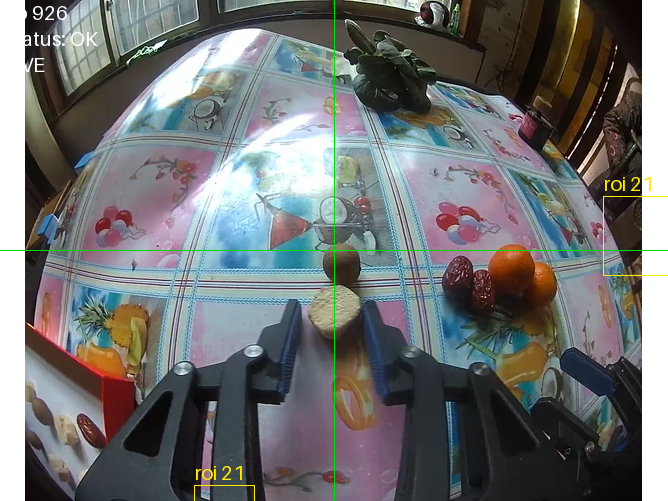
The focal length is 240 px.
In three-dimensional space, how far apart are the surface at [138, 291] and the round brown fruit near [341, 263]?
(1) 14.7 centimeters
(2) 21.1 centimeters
1
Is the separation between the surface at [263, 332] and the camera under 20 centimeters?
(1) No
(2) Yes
2
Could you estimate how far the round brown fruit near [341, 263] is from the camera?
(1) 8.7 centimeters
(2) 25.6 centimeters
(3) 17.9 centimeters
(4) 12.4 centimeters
4
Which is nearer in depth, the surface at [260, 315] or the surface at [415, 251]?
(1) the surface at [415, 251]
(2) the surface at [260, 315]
2
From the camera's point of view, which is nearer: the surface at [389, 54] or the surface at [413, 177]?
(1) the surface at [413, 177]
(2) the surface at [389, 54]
1
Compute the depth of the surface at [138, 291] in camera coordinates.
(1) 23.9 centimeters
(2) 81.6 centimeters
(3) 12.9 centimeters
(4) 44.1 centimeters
3
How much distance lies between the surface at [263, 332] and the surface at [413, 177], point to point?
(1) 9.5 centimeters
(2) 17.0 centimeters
2
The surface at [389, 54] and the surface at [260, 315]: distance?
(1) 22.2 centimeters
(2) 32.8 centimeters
2
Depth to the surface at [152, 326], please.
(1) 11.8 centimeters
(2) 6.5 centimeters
1
